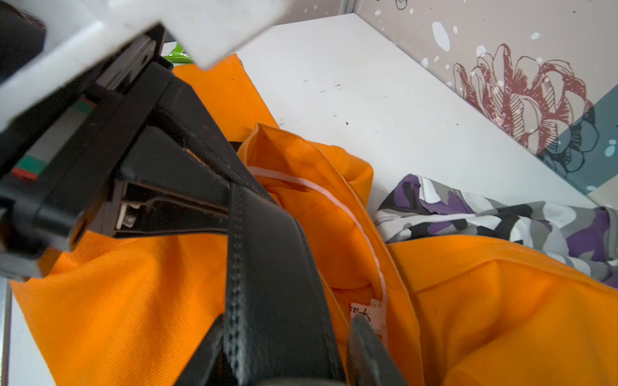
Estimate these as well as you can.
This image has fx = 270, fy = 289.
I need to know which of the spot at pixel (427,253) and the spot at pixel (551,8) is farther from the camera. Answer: the spot at pixel (551,8)
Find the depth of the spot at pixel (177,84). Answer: 107 mm
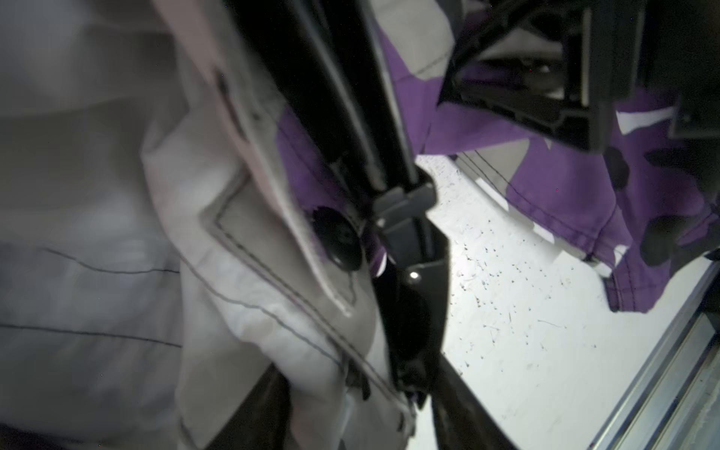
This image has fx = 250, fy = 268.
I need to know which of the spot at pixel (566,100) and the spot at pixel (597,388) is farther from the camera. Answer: the spot at pixel (597,388)
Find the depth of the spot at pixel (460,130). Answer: 141 mm
